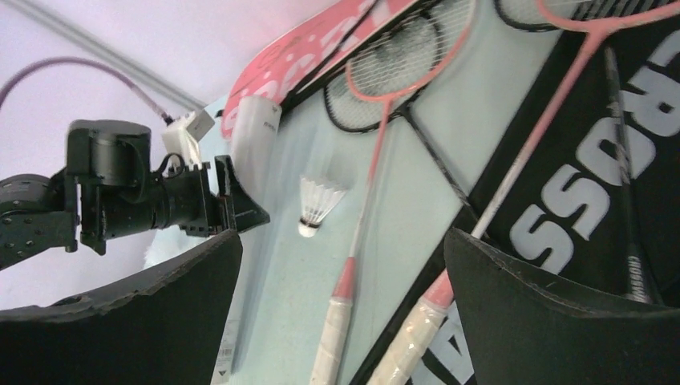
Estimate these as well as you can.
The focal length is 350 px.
Now determine: the spot at pixel (x=315, y=33) or the spot at pixel (x=394, y=227), which is farther from the camera?
I'd go with the spot at pixel (x=315, y=33).

What's the distance from my viewpoint to the spot at pixel (x=483, y=220), in cm?
Approximately 28.5 cm.

Compute the depth of the spot at pixel (x=317, y=33) in camera coordinates. (Unit: cm)
I'd estimate 64.5 cm.

Work out how far the spot at pixel (x=146, y=299) is from the camera's viewpoint. (Unit: cm)
Depth: 7.9 cm.

